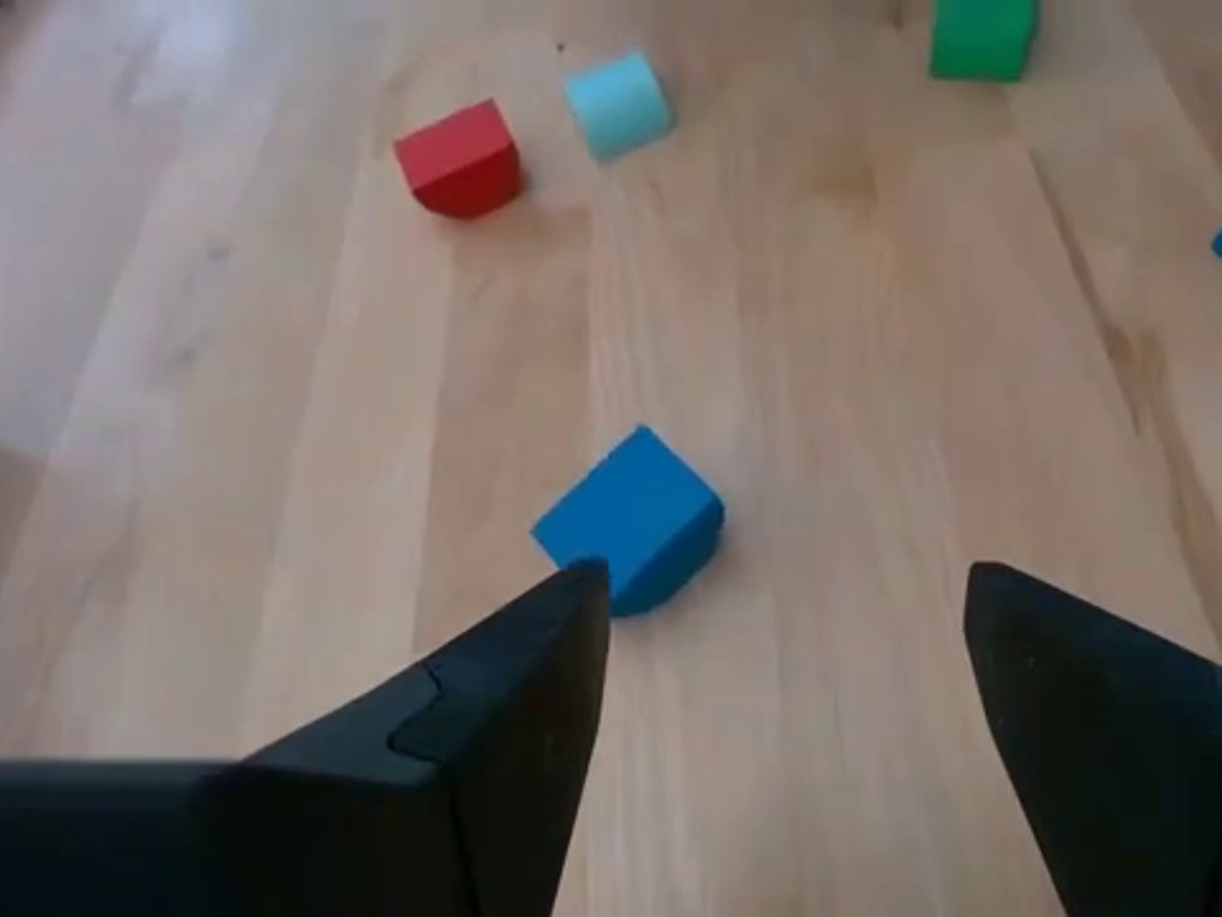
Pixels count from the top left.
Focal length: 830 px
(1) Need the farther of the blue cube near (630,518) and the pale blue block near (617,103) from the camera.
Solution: Probably the pale blue block.
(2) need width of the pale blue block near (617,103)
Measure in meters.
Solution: It measures about 0.032 meters.
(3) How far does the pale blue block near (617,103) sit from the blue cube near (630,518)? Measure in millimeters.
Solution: Just about 163 millimeters.
